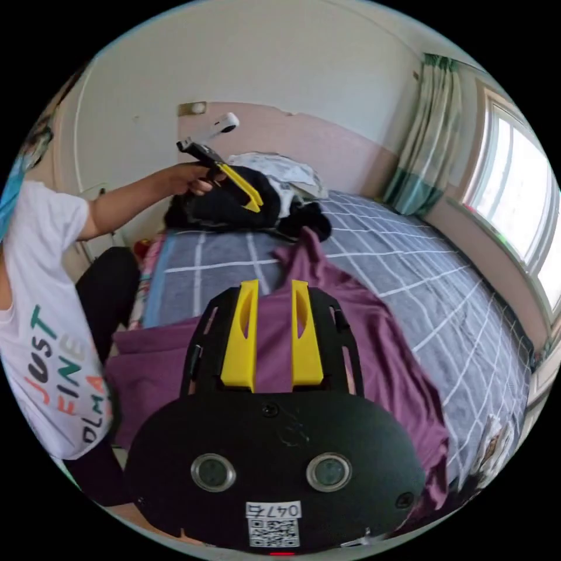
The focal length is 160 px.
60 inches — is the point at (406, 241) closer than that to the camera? yes
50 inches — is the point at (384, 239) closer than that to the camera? yes
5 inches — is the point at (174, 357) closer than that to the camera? no
